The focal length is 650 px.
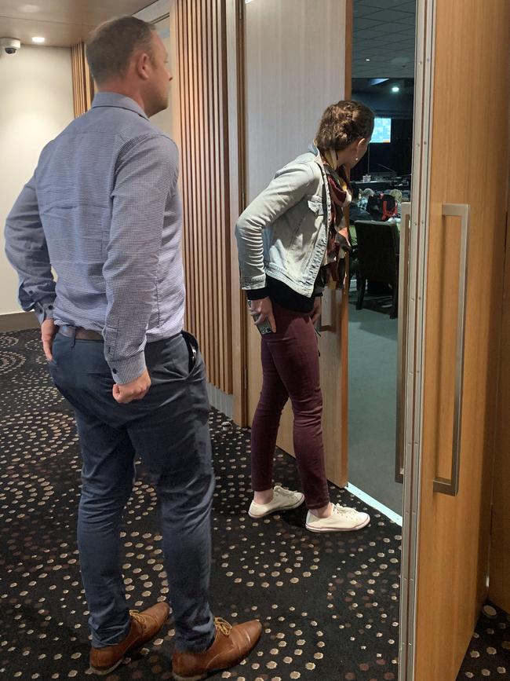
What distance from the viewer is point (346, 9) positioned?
243 cm

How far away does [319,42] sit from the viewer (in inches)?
103

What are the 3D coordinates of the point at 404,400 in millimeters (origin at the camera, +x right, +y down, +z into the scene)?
(306, 124, 1324)

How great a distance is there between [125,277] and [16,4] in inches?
161

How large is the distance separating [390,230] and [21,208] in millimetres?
4924

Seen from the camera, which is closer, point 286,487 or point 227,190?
point 286,487

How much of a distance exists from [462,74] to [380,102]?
1504 centimetres

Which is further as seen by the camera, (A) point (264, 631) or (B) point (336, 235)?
(B) point (336, 235)

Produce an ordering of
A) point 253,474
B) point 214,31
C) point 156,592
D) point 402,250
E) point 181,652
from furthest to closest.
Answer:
point 214,31
point 253,474
point 156,592
point 181,652
point 402,250

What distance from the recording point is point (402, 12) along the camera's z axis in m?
7.98

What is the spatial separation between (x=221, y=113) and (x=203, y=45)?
17.3 inches

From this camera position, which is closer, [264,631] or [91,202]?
[91,202]

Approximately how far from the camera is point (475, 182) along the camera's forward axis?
1418mm

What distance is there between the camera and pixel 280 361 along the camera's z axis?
2.37 m

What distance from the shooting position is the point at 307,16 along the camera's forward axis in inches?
105

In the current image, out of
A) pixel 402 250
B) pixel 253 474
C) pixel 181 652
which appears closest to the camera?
pixel 402 250

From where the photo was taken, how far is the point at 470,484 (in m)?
1.71

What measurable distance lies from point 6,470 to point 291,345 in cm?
172

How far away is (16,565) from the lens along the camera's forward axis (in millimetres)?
2387

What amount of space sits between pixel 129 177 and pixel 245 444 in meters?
2.20

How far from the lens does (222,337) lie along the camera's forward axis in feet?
12.3

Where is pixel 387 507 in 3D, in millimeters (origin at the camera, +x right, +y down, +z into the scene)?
(563, 704, 2732)

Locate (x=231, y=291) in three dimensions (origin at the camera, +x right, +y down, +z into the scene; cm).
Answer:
(-13, -27, 361)
